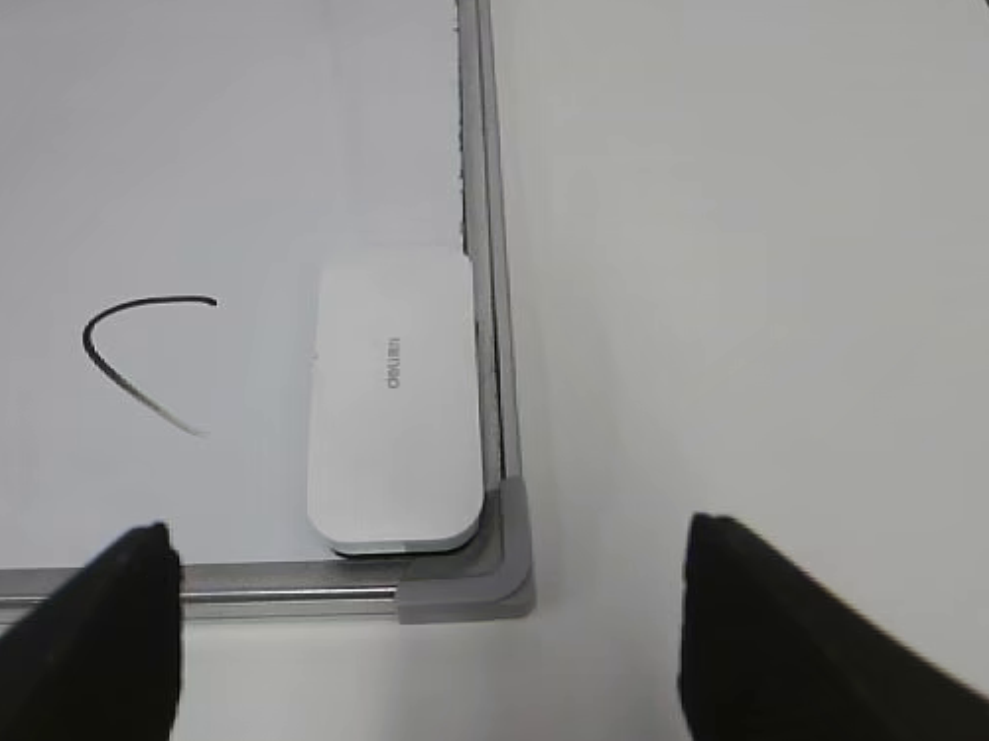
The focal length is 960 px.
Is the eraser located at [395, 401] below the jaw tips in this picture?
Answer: No.
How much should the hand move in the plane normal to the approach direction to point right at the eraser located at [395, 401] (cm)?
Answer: Go 0.8 cm left and 8.8 cm down.
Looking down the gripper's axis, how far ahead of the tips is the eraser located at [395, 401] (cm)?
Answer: About 23.9 cm, forward only.
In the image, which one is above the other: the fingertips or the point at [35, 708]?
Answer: In the image, the fingertips are above the point at [35, 708].
